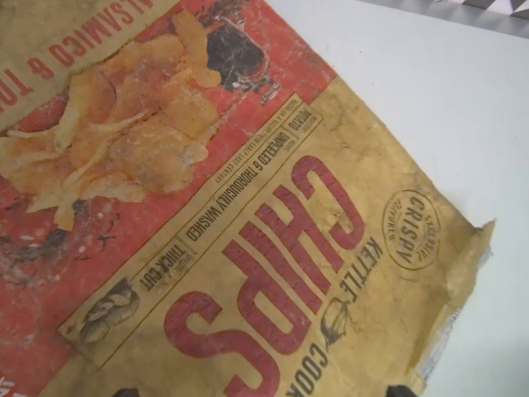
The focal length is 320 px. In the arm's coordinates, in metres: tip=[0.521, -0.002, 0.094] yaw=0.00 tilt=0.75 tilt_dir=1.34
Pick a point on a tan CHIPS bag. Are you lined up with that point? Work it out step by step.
Tan CHIPS bag: at (87, 145)
Going straight down, the gripper lands at: (215, 357)
Offset right in the image ≈ -0.062 m
Offset up in the image ≈ 0.088 m
Image right, in the arm's axes = (cos(yaw), sin(yaw)) = (cos(0.00), sin(0.00)) = (1.000, 0.000)
Image up, in the arm's axes = (-sin(yaw), cos(yaw)) = (0.000, 1.000)
Move = offset right × image right + offset up × image up = -0.062 × (1.000, 0.000) + 0.088 × (0.000, 1.000) = (-0.062, 0.088) m
Goal = tip + move = (0.521, -0.002) + (-0.062, 0.088) = (0.459, 0.086) m
Distance to move = √((-0.062)² + 0.088²) = 0.108 m
Lined up (within 0.02 m)? 0.108 ≥ 0.02, so no
